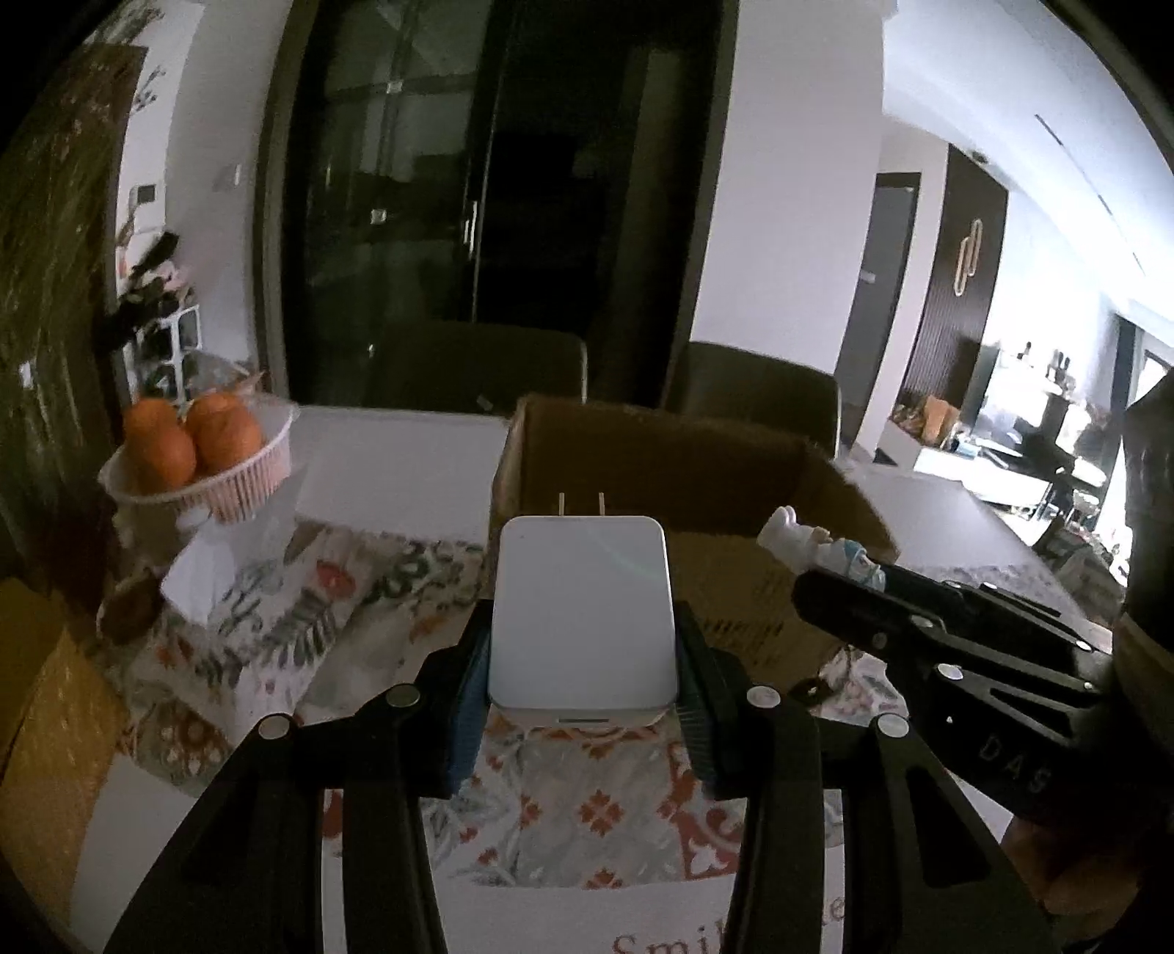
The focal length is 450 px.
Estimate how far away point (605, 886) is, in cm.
17.7
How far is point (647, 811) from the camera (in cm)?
22.0
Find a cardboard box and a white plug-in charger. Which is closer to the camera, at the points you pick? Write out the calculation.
Cardboard box: pixel (706, 478), depth ≈ 35.0 cm
White plug-in charger: pixel (585, 637), depth ≈ 10.0 cm
Compare the depths: 10.0 < 35.0
Answer: white plug-in charger
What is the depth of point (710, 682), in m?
0.083
